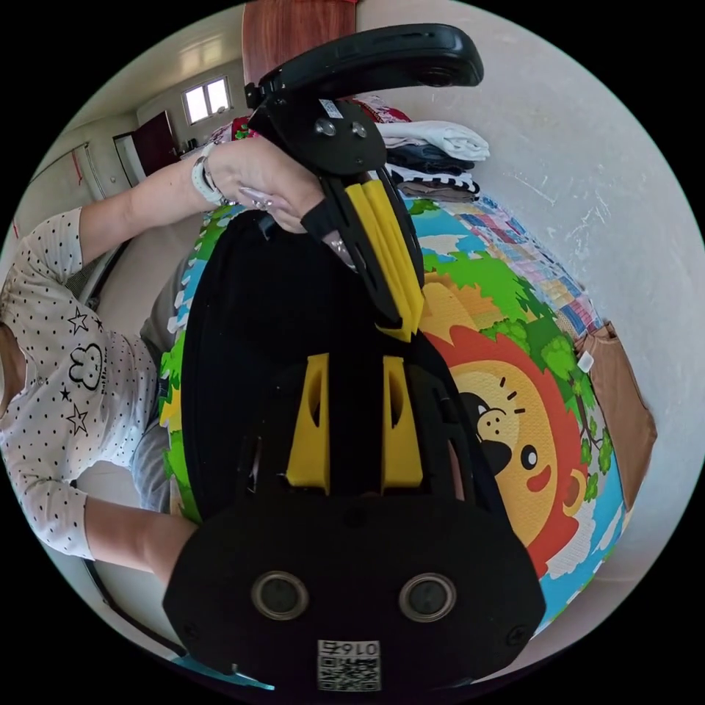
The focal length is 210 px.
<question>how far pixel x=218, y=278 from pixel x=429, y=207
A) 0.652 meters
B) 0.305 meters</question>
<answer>A</answer>
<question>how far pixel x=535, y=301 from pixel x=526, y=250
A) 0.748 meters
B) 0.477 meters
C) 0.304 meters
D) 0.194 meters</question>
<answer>C</answer>
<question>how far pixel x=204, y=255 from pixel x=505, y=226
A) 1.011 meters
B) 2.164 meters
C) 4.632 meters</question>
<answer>A</answer>
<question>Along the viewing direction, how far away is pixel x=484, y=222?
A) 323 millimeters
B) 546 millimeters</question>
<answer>B</answer>
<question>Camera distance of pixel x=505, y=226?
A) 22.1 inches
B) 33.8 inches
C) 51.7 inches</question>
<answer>A</answer>
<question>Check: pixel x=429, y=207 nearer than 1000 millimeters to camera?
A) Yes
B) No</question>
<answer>A</answer>
